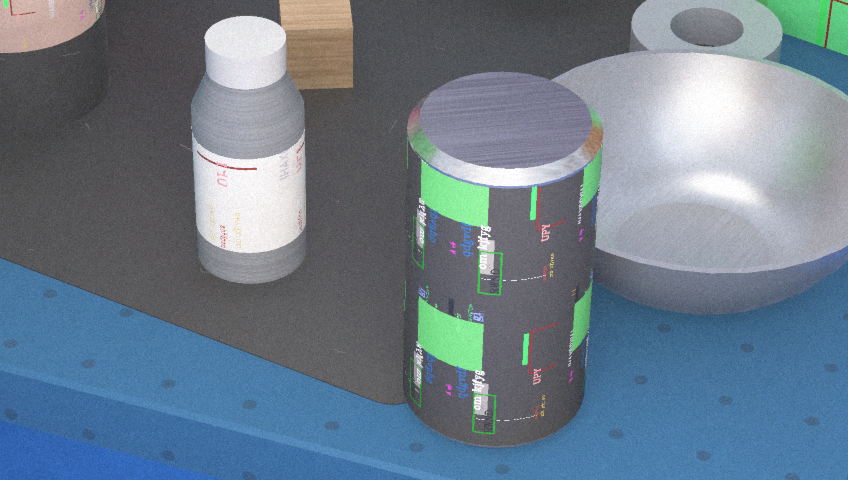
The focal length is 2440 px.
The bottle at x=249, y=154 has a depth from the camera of 90.6 centimetres.
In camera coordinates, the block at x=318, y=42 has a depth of 103.7 centimetres.
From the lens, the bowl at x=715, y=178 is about 98.9 centimetres away.
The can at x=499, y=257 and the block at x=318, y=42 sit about 25.2 centimetres from each other.
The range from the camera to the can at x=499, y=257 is 81.2 centimetres.
